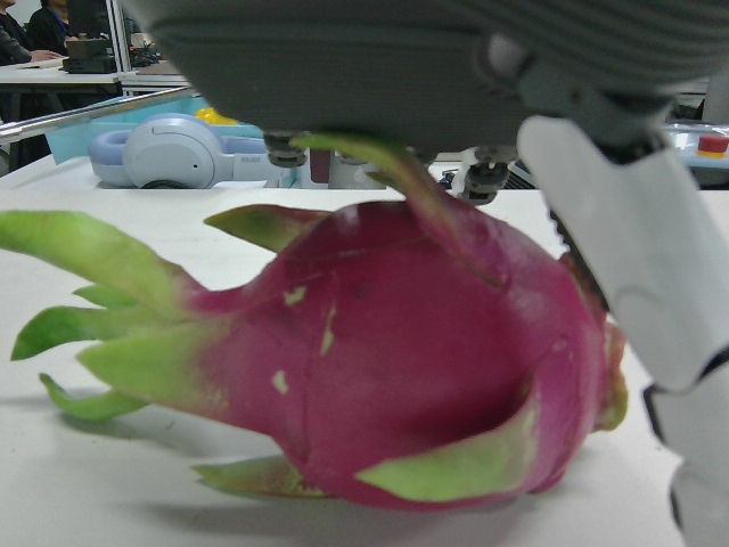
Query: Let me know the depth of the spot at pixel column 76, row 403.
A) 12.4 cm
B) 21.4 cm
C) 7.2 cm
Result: B
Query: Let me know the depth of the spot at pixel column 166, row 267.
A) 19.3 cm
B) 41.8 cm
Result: A
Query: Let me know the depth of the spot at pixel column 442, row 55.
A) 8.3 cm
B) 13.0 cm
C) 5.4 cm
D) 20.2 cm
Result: A
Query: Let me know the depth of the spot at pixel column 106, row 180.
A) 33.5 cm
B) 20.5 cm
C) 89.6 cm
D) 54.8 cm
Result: D
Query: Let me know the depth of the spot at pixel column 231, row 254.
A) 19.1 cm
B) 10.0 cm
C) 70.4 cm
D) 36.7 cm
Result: D
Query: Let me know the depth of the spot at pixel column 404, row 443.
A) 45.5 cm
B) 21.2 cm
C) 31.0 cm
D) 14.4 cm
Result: D
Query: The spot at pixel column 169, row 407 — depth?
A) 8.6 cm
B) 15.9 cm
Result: B
